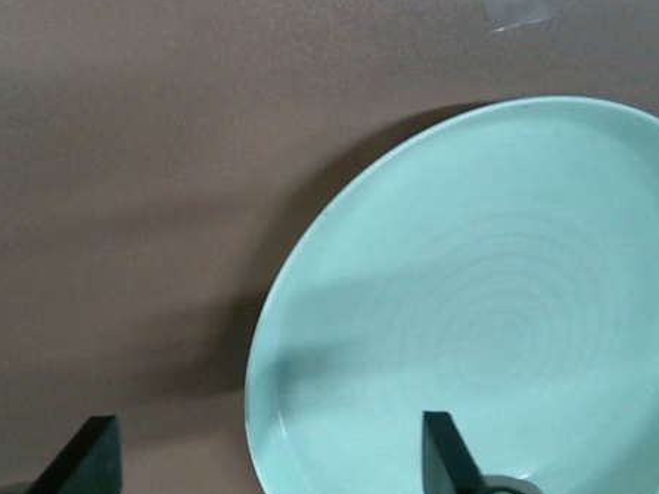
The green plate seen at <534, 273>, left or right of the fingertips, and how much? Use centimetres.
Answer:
Right by 9.0 cm.
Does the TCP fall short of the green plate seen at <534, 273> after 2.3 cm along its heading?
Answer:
Yes.
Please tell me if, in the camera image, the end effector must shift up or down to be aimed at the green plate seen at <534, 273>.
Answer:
Up.
